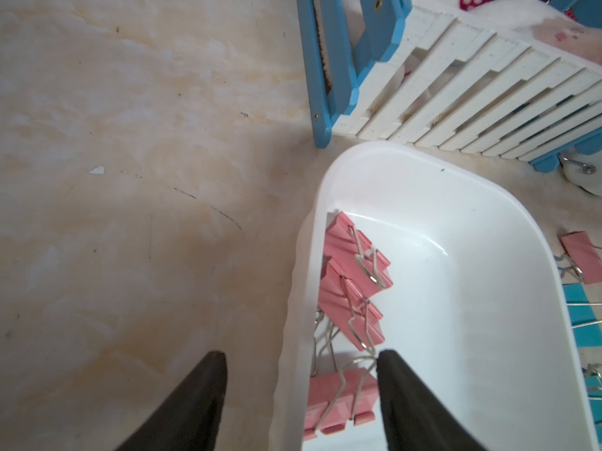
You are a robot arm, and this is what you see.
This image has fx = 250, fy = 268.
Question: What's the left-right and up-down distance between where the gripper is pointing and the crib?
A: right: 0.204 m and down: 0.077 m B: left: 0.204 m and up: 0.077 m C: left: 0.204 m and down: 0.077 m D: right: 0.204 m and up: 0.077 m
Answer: D

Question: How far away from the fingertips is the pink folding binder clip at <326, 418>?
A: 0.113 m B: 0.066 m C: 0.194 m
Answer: B

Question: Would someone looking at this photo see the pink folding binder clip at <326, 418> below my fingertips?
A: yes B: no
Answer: A

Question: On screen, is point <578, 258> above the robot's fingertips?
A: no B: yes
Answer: B

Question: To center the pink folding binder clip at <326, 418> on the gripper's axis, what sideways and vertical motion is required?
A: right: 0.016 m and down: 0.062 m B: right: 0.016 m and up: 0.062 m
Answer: A

